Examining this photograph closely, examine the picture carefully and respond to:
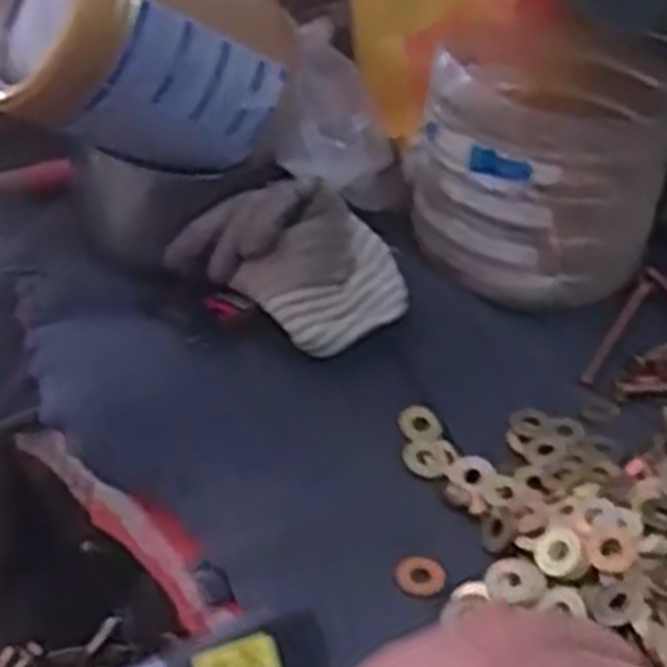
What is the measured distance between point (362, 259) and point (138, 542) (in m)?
0.212

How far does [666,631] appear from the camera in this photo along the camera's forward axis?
18.98 inches

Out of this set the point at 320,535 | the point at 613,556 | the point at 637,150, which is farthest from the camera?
the point at 637,150

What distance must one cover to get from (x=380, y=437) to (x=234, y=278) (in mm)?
131

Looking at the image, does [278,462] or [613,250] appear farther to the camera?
[613,250]

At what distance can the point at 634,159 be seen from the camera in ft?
2.147

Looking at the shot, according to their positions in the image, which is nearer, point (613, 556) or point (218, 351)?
point (613, 556)

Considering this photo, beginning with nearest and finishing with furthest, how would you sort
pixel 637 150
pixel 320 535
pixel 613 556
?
pixel 613 556, pixel 320 535, pixel 637 150

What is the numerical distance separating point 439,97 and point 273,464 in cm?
25.4

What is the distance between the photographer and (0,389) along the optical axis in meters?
0.683

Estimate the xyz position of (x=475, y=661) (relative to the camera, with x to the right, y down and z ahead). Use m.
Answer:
(0.048, 0.111, 0.373)

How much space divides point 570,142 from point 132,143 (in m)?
0.264

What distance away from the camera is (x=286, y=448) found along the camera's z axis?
60.1 centimetres

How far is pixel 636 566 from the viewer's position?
52.2 centimetres

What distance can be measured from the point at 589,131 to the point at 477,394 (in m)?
0.173

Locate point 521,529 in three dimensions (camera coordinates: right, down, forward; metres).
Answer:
(0.098, 0.102, 0.565)

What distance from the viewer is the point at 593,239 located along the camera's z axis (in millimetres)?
682

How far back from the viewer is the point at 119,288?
2.262ft

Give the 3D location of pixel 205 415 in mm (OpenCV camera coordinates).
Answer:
(-71, 45, 609)

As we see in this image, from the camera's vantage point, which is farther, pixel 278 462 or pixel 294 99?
pixel 294 99

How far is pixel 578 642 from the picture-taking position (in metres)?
0.404

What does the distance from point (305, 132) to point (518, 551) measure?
296 millimetres

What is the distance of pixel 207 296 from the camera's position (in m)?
0.656
